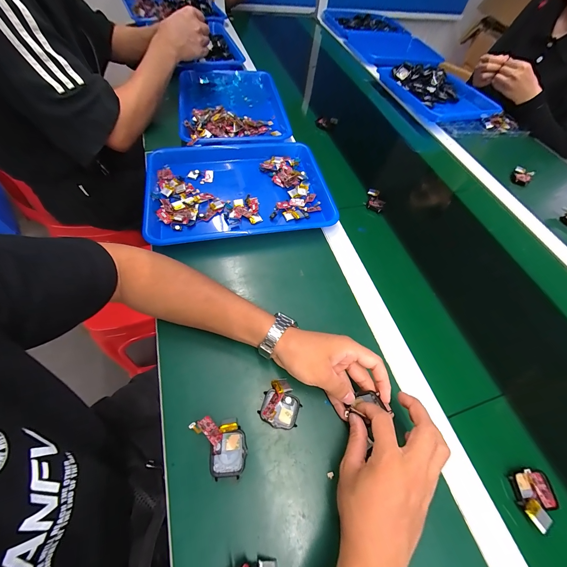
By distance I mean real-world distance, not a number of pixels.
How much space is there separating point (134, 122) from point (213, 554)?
0.747 m

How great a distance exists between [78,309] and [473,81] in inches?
43.78

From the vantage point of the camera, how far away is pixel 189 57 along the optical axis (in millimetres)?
620

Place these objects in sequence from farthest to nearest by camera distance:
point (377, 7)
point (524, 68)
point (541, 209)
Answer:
point (377, 7) → point (524, 68) → point (541, 209)

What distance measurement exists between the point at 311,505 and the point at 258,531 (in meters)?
0.059

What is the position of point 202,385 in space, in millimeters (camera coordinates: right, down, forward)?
(-101, 127, 319)

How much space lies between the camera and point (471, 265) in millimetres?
1071

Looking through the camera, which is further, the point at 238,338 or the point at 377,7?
the point at 377,7

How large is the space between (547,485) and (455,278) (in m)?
0.984

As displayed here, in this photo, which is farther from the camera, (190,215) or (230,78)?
(230,78)

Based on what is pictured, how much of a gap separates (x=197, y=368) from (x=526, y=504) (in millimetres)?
403

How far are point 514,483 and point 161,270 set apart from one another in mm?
494

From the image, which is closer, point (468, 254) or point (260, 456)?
point (260, 456)

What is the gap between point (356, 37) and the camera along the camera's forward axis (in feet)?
3.095

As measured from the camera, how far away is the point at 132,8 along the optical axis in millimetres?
926

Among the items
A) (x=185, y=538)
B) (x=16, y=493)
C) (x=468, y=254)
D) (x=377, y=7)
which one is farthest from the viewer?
(x=377, y=7)

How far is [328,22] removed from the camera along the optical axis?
1.034 metres

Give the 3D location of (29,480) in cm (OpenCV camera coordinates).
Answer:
(-19.6, 15.2, 19.8)

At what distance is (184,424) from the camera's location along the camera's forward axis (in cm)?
29.6

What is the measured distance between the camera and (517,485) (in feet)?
0.980

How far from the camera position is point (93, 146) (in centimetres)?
52.0

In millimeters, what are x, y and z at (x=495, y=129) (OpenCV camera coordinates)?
(588, -428, 711)

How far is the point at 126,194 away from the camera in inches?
27.32
